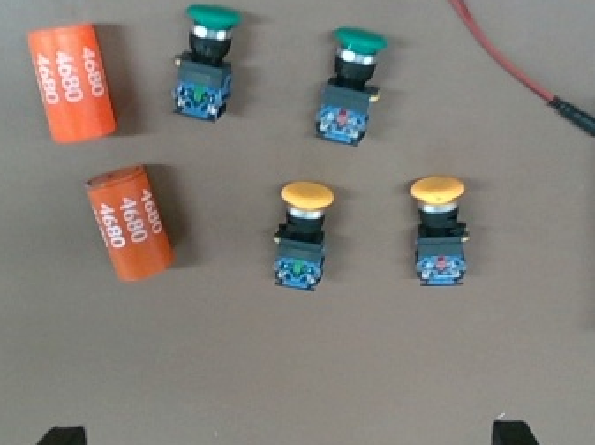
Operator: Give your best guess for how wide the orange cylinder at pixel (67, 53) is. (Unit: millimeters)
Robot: 45 millimetres
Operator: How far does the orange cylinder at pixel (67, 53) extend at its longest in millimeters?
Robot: 79 millimetres
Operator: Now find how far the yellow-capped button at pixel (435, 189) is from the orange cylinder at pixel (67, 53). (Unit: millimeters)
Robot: 278 millimetres
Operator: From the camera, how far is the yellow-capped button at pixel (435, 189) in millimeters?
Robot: 500 millimetres
